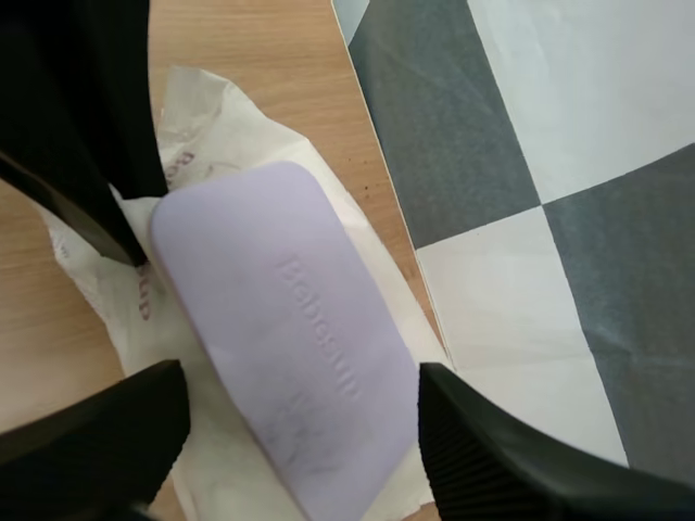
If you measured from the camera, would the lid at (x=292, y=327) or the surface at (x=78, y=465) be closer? The surface at (x=78, y=465)
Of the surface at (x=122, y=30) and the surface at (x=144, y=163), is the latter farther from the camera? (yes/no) Yes
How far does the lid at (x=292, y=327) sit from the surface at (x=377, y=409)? 0.043 m
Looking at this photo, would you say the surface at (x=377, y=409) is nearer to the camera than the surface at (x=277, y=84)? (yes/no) Yes
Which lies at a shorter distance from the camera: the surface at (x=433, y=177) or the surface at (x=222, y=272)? The surface at (x=222, y=272)
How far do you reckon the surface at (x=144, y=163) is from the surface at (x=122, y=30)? 0.035 m
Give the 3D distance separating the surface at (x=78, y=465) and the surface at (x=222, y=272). 0.060 m
